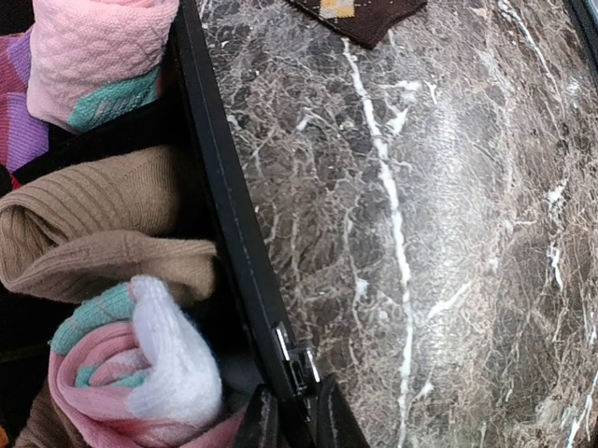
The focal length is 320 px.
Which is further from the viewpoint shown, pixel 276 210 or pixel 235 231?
pixel 276 210

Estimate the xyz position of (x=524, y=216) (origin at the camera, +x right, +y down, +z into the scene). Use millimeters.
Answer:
(145, -6, 163)

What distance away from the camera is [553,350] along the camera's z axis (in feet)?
0.49

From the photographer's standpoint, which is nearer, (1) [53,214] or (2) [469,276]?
(1) [53,214]

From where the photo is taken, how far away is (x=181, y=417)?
67mm

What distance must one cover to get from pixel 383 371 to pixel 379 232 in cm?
7.5

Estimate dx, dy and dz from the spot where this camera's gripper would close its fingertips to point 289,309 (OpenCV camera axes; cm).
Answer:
(-0.3, -1.1, 6.8)

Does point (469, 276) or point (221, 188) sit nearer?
point (221, 188)

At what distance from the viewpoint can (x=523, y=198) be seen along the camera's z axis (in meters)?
0.17

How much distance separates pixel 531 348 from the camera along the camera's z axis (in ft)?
0.50

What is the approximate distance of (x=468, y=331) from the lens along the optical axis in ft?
0.51

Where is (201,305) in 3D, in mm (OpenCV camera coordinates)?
(-29, 26, 98)

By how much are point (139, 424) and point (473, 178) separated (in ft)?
0.64

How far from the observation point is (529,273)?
0.16 metres

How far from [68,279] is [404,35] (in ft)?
0.76

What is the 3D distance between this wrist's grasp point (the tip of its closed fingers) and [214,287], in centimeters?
4.4

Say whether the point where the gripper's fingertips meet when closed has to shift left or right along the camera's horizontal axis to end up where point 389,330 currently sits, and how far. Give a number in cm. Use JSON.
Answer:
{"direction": "right", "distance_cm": 4.9}

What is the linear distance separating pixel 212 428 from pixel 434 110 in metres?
0.19

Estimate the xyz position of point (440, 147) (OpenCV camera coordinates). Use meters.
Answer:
(0.088, -0.046, 0.171)

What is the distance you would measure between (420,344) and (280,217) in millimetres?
102

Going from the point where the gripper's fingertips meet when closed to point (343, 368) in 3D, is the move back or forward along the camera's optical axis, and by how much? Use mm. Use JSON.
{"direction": "forward", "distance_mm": 63}

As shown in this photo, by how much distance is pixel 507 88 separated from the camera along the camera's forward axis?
176 millimetres

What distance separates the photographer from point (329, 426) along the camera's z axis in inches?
2.52

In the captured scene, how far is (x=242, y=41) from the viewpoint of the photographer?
0.18 meters

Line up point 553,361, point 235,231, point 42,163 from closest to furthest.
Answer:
1. point 235,231
2. point 42,163
3. point 553,361

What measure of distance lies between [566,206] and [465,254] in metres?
0.10

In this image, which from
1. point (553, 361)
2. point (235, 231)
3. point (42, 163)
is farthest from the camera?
point (553, 361)
